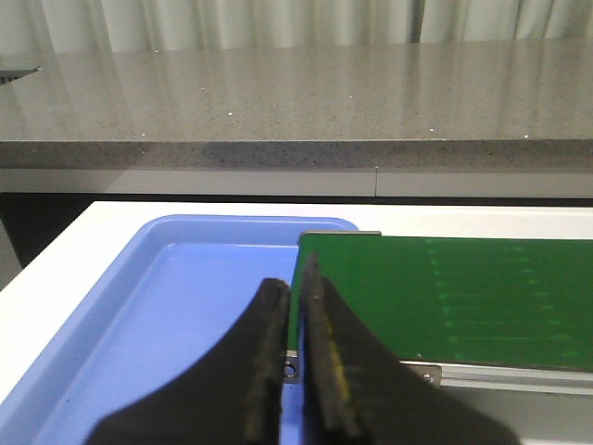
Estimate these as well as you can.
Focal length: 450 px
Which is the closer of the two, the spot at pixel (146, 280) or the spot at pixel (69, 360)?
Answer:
Going with the spot at pixel (69, 360).
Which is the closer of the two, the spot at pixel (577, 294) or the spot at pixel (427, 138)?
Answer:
Going with the spot at pixel (577, 294).
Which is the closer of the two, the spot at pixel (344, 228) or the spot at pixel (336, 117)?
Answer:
Going with the spot at pixel (344, 228).
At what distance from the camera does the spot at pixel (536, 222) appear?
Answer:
It's 56.3 cm away.
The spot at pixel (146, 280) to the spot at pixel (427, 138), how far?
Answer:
Approximately 37.5 cm.
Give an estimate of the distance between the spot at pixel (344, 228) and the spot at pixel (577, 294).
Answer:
The distance is about 23.9 cm.
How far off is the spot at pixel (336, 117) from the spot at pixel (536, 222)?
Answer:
I'd say 29.7 cm.
